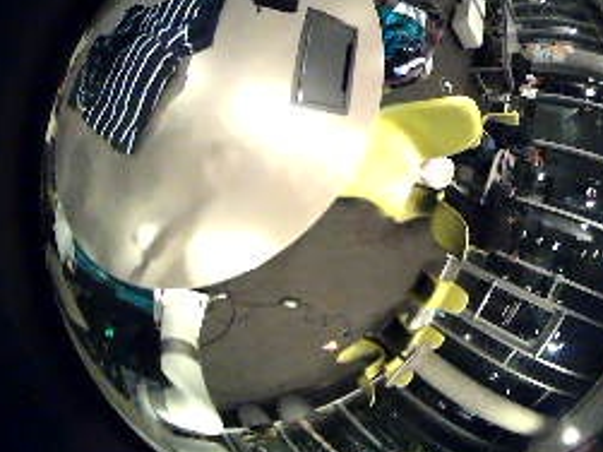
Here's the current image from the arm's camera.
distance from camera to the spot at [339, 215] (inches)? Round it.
54 inches
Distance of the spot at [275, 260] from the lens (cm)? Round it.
132 centimetres
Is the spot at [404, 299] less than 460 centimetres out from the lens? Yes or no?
yes
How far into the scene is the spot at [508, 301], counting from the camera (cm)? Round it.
284 centimetres
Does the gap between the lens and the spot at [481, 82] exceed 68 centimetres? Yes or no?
yes
